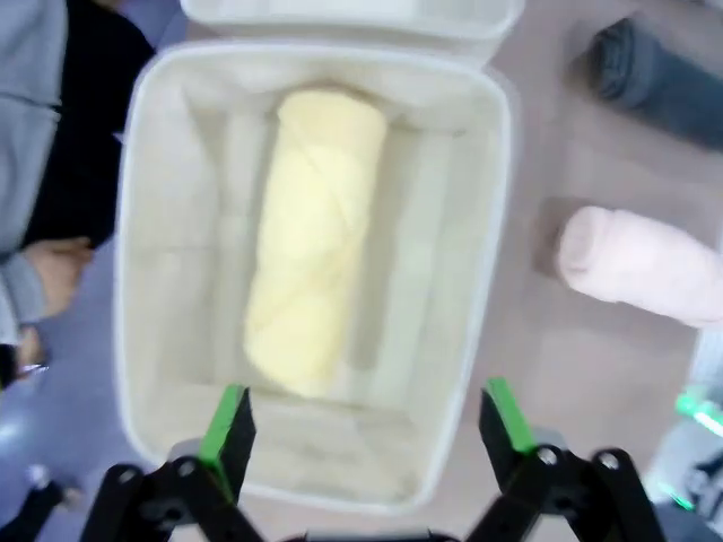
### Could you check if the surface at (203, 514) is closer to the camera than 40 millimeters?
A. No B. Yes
A

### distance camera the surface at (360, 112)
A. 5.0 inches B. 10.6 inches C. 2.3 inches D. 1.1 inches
B

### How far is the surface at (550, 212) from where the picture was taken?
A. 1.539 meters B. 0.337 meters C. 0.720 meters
B

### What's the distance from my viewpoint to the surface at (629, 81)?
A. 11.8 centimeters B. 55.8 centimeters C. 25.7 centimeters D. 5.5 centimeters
C

